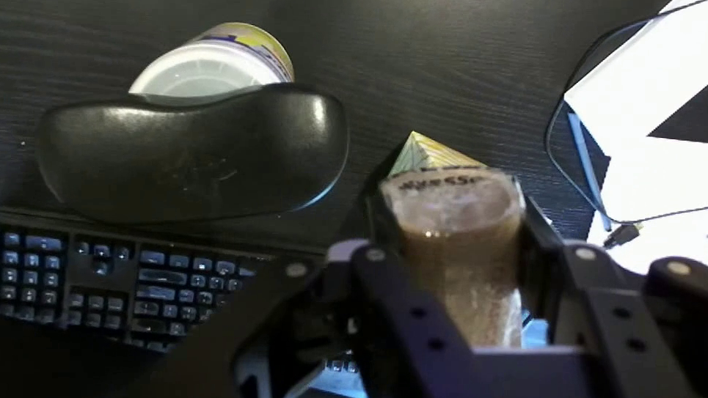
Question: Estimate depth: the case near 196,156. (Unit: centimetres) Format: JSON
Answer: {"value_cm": 28.5}

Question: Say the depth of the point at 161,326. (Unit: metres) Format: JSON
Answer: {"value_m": 0.569}

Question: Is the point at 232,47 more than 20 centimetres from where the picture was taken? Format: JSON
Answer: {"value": true}

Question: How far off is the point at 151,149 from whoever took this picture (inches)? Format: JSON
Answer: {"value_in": 11.1}

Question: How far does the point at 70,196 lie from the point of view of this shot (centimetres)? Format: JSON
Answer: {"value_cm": 28.7}

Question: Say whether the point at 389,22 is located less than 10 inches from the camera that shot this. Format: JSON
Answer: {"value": false}

